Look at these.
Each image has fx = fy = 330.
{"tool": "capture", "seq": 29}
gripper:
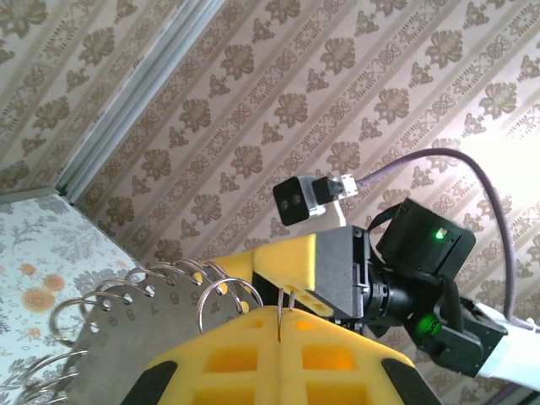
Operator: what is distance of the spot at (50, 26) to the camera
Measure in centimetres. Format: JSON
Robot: {"estimate_cm": 41.3}
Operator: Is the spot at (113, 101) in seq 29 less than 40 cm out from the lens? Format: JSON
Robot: {"estimate": false}
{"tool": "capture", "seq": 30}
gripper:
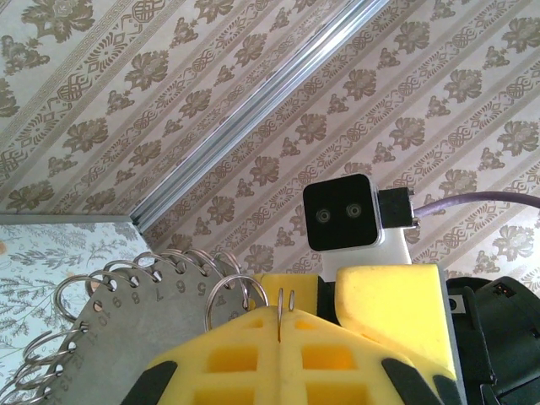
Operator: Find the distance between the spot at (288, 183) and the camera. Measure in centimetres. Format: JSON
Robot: {"estimate_cm": 71.3}
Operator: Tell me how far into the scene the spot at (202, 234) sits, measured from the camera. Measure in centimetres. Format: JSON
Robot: {"estimate_cm": 75.9}
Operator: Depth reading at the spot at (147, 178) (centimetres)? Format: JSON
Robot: {"estimate_cm": 69.5}
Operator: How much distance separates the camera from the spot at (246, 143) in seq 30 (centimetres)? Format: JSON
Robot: {"estimate_cm": 74.0}
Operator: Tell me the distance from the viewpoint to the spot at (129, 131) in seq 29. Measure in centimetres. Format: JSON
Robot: {"estimate_cm": 68.8}
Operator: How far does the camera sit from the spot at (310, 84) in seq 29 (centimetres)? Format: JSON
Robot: {"estimate_cm": 63.9}
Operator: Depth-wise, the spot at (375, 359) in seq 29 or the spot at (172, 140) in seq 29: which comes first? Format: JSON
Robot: {"estimate": "spot at (375, 359) in seq 29"}
